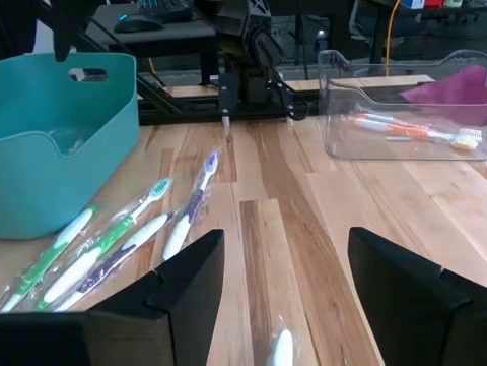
Robot: what's my move to the toothbrush near (35, 275) in my own frame, on all axes? Answer in a sentence.
=> It needs 21 cm to the left, 12 cm down and 14 cm forward.
